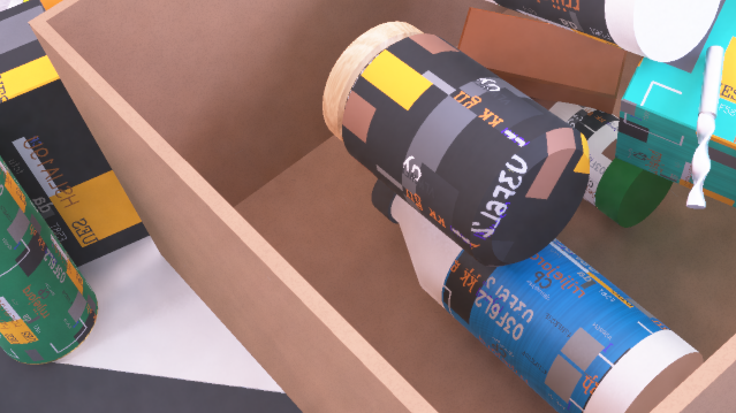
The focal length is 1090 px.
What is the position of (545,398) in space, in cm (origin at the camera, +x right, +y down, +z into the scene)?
(7.6, 8.2, 46.3)

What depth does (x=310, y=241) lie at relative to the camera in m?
0.570

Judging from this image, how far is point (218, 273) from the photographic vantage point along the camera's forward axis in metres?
0.455

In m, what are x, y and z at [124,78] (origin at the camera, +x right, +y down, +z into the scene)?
(-0.110, -0.058, 0.495)

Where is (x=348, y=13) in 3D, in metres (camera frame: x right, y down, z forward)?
(-0.010, -0.100, 0.563)

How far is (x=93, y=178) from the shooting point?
1.800 feet

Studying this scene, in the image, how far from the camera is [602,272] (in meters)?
0.527

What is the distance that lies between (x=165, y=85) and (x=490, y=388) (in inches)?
8.16

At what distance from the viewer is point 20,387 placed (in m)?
0.551

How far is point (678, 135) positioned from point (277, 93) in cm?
21.5

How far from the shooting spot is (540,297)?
0.458 meters

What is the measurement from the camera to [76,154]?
20.99 inches

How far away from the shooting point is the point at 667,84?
43.4cm

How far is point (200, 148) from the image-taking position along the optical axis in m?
0.551

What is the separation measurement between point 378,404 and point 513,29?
0.255 m
